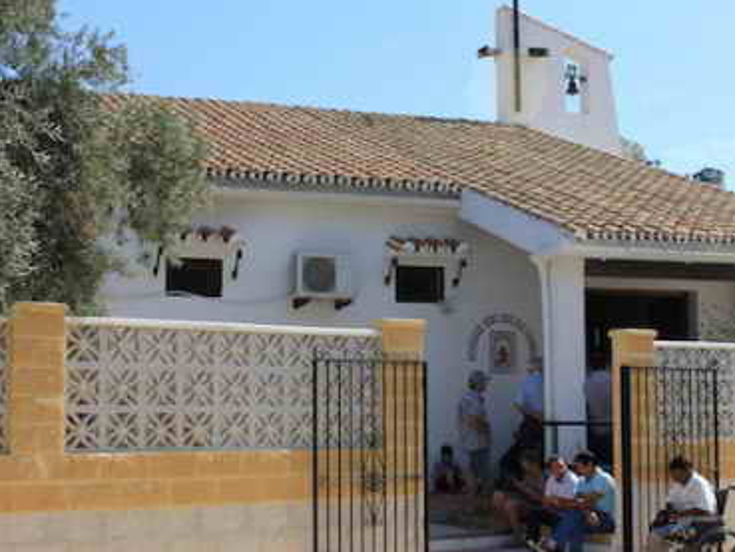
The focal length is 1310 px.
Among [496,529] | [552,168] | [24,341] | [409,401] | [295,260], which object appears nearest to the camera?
[24,341]

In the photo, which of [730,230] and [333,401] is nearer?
[333,401]

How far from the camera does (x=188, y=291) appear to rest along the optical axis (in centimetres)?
1429

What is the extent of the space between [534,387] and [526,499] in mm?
1870

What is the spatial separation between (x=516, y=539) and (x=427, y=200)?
14.7ft

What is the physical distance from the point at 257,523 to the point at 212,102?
930 cm

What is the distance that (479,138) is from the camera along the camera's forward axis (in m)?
18.5

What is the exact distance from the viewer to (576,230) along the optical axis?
13005mm

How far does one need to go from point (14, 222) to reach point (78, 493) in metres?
2.00

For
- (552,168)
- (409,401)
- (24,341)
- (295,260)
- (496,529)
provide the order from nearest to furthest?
(24,341) < (409,401) < (496,529) < (295,260) < (552,168)

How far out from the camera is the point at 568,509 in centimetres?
1111

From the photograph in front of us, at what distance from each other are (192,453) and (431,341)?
608 centimetres

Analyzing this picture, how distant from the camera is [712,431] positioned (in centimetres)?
1208

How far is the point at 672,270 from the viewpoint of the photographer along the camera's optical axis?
14326 mm

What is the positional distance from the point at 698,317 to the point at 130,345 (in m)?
9.90

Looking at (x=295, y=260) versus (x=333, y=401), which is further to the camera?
(x=295, y=260)

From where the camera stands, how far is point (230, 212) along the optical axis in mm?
14305

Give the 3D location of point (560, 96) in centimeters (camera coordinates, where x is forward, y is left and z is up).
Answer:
(2030, -300, 278)

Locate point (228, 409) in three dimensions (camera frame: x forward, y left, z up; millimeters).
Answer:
(9529, 1015, -971)

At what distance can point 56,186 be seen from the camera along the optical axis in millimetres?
9841

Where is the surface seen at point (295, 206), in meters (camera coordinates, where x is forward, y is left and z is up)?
(14.66, 0.80, 0.78)

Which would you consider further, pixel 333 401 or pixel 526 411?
pixel 526 411

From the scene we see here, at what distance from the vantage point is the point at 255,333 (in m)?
9.72
